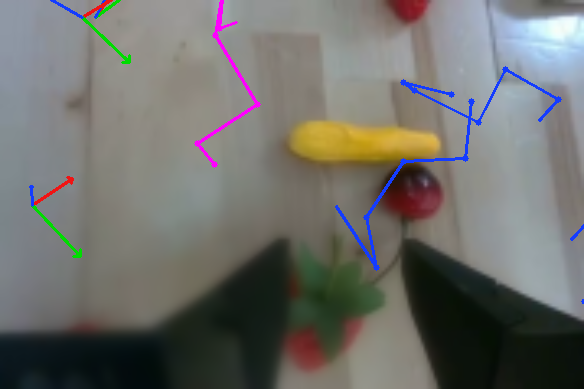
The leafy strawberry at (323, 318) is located 2.4 cm from the end effector's fingertips.
